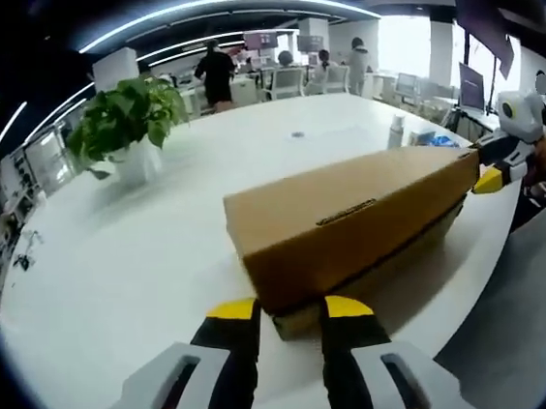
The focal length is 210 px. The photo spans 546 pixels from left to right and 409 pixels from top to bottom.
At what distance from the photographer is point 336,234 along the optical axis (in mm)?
99

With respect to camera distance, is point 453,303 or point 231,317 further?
point 453,303

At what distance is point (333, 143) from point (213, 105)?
2566 millimetres

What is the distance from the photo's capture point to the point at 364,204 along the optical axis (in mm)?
104

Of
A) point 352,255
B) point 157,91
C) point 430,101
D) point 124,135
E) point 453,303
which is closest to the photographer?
point 352,255

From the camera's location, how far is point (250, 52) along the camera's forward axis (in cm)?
276.5

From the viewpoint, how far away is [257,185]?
1.348 ft

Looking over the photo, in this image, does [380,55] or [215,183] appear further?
[380,55]

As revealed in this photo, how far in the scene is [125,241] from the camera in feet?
1.084

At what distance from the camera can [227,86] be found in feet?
8.053

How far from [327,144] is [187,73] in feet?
21.643

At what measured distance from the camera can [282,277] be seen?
9.8 cm

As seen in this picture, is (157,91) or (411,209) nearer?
(411,209)

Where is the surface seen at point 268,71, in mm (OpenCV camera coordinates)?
(-112, -2074, 2696)

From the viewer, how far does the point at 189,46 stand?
14.765ft

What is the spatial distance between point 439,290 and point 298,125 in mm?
641

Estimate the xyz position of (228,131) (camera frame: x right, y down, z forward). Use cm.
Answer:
(-16.7, -27.2, 71.4)

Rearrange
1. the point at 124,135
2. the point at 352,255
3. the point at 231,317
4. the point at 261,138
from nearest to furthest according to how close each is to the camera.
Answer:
1. the point at 231,317
2. the point at 352,255
3. the point at 124,135
4. the point at 261,138

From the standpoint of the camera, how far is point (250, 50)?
2.587 metres

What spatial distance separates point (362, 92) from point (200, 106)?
2.822 meters

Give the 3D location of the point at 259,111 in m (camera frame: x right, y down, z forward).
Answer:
(-0.067, -0.431, 0.882)

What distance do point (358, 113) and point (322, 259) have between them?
86.0 cm

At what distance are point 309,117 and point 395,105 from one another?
14.358ft
